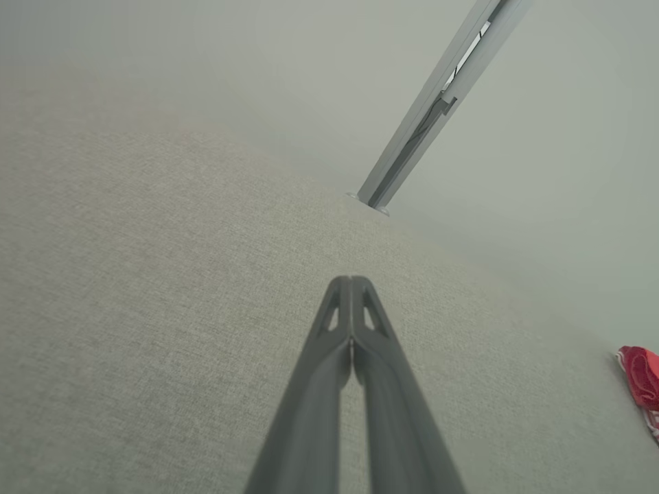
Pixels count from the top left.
**Question:** 400mm — is point (287, 313) closer than that to the camera?
a: Yes b: No
**Answer:** a

**Question:** Estimate the distance that separates point (279, 54) and point (455, 371).
a: 1138mm b: 289mm c: 574mm d: 2260mm
**Answer:** c

**Question:** What is the direct line distance between point (192, 184) and point (466, 296)?
a: 301mm b: 460mm
**Answer:** a

**Question:** Which is nearer to the camera, would you say: point (13, 299) or point (455, 371)?
a: point (455, 371) b: point (13, 299)
**Answer:** b

**Question:** Find the distance between point (329, 255) and the camera.
a: 503mm b: 308mm
**Answer:** b

**Question:** Tell me how far into the scene point (279, 54) sits, measured from the camera.
a: 589mm b: 1018mm
**Answer:** a

**Question:** what is distance of point (466, 296) to the camera
a: 373mm b: 208mm c: 116mm d: 65mm
**Answer:** a

